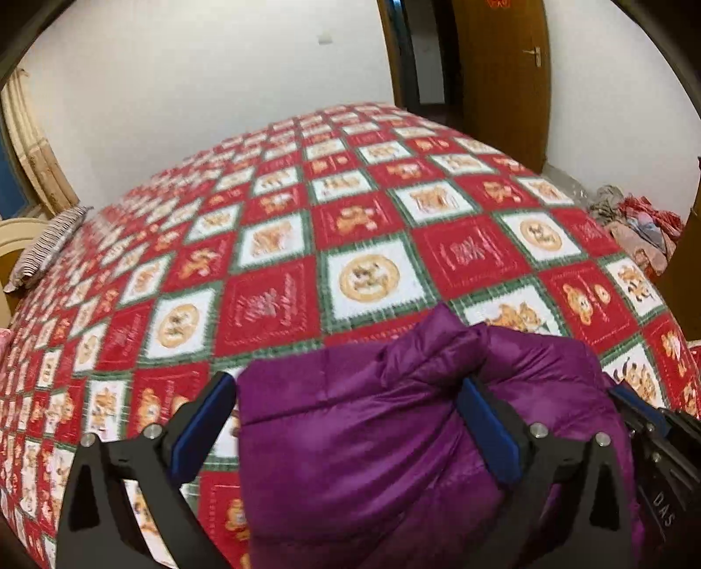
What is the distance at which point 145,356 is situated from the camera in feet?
0.642

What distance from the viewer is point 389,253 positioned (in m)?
0.232

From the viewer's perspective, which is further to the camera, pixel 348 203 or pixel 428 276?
pixel 348 203

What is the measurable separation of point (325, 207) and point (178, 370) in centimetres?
23.3

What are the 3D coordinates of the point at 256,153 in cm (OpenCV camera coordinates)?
(-20.8, -34.4, 54.2)

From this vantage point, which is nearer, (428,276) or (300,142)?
(428,276)

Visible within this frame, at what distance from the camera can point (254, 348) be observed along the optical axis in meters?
0.188

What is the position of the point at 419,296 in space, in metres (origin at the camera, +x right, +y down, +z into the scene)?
(0.056, -0.003, 0.196)

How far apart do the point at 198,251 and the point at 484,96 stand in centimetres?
249.7

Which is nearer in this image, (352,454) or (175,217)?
(352,454)

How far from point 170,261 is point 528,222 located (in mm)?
432

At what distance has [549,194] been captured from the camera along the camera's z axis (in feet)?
0.895

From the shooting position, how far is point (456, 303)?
0.612 feet

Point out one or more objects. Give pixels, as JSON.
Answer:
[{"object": "purple padded jacket", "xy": [350, 459]}, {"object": "brown wooden door", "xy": [504, 79]}, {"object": "cream headboard", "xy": [17, 245]}, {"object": "striped pillow", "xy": [48, 249]}]

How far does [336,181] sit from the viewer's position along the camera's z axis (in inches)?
13.61

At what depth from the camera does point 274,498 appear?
0.304 ft

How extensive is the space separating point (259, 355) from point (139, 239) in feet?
1.283

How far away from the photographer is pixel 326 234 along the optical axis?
26.6 cm
